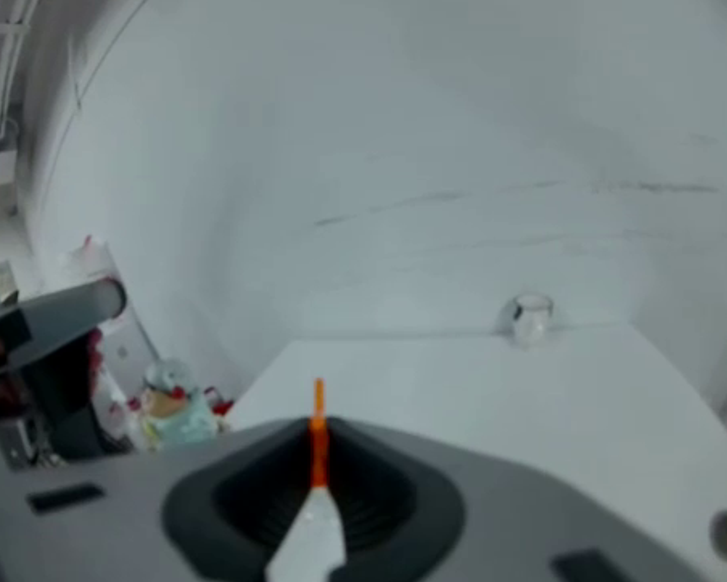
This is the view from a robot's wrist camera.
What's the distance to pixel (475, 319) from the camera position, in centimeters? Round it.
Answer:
55 cm
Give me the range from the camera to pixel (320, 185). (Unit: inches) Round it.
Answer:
21 in
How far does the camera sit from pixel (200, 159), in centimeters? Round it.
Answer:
56 cm
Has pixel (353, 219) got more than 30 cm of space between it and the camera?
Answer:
yes
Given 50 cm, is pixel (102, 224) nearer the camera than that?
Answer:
no
